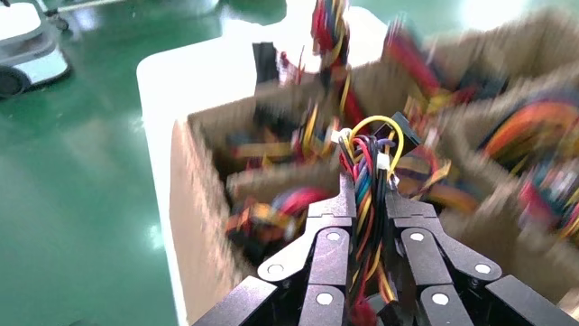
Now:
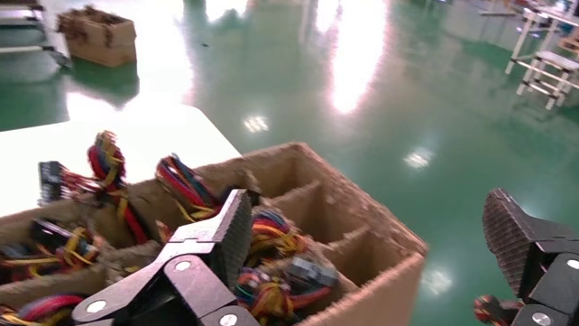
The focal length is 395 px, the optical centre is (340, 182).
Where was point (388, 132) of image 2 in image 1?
hidden
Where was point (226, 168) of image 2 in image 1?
[460, 47]
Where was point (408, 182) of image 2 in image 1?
out of view
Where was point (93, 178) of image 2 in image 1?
[316, 53]
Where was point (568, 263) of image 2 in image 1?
on the gripper
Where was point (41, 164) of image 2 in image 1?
[255, 46]
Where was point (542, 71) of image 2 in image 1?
out of view
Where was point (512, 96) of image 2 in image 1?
out of view
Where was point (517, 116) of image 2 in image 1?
out of view
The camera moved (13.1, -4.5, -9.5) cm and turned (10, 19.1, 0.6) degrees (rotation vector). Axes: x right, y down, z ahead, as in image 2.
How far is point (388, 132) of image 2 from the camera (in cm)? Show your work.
Same point in image 1: hidden, so can't triangulate
Depth: about 282.8 cm
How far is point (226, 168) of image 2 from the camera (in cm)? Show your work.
Same point in image 1: (460, 47)
Lens distortion: small
Without the rotation = (460, 47) rotated by (-10, -19.1, -0.6) degrees = (322, 124)
Disparity in x = 322 - 226 = 96 px
Pixels from centre = 322 - 340 = -18 px
Depth = (focal length * move right - pixels from centre * move ahead) / disparity = (395 * 13.1 - (-18) * (-9.5)) / 96 = (5174.5 - 171) / 96 = 5003.5 / 96 = 52.1 cm
